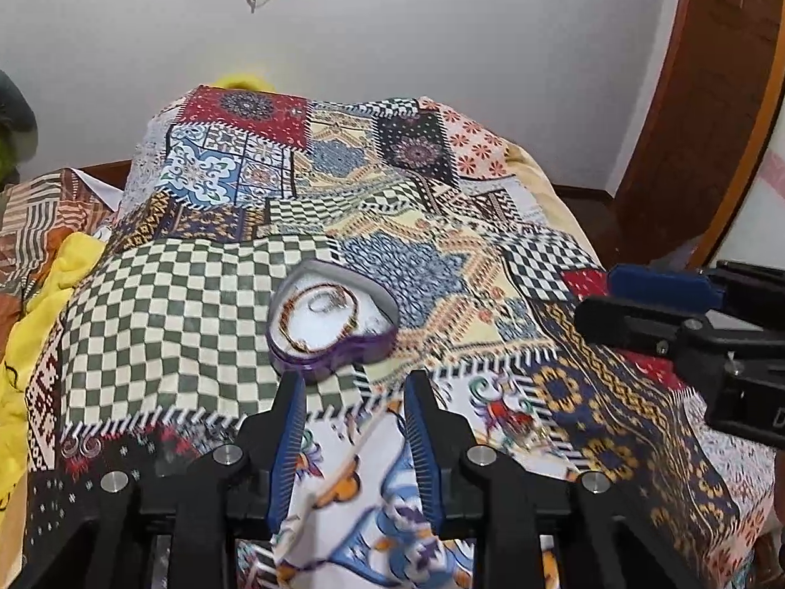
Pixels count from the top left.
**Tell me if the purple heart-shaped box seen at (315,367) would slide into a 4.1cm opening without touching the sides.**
nope

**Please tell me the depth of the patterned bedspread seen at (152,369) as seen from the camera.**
I'd estimate 24.8cm.

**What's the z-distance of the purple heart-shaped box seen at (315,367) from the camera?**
Roughly 26.6cm.

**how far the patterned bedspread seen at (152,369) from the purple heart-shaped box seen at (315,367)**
They're about 12.1cm apart.

